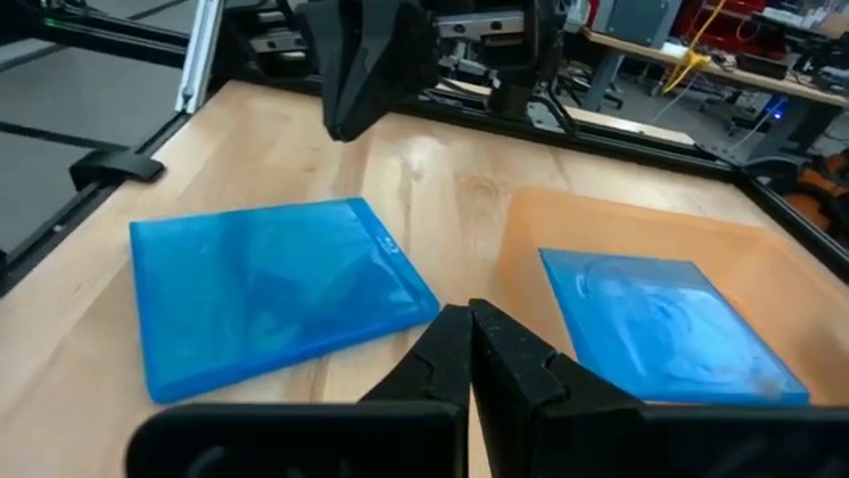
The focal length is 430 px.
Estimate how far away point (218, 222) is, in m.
0.310
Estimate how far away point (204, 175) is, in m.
0.368
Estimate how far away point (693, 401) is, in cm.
24.8
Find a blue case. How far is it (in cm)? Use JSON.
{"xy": [272, 284], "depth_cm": 27.6}
